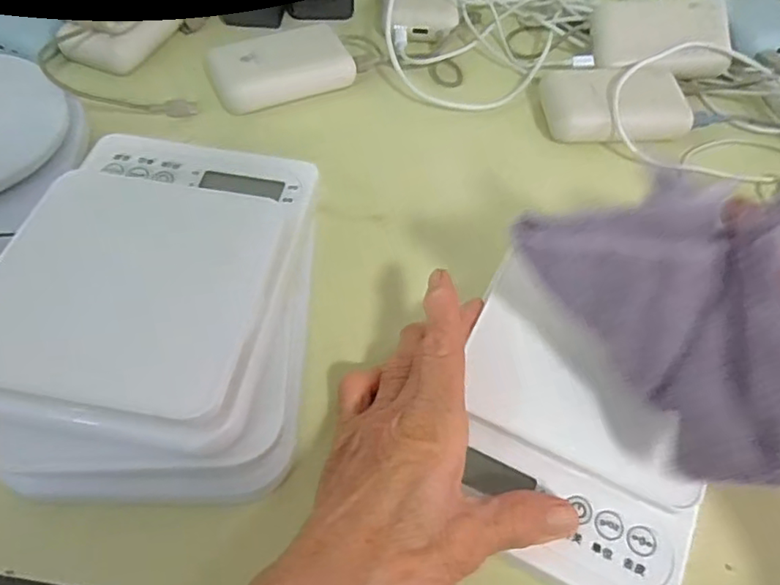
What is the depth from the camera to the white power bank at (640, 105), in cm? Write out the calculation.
Opposite edges: (541, 107), (689, 103)
True span across the line of sight ≈ 11.0 cm
Span in pixels = √((689 - 541)² + (107 - 103)²) = 148 px
Focal length ≈ 590 px
Depth = focal length · true span / span in pixels = 590 · 11.0 / 148 = 43.9 cm
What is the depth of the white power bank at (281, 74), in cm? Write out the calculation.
Opposite edges: (212, 86), (347, 50)
True span across the line of sight ≈ 10.5 cm
Span in pixels = √((347 - 212)² + (86 - 50)²) = 140 px
Depth = focal length · true span / span in pixels = 590 · 10.5 / 140 = 44.2 cm
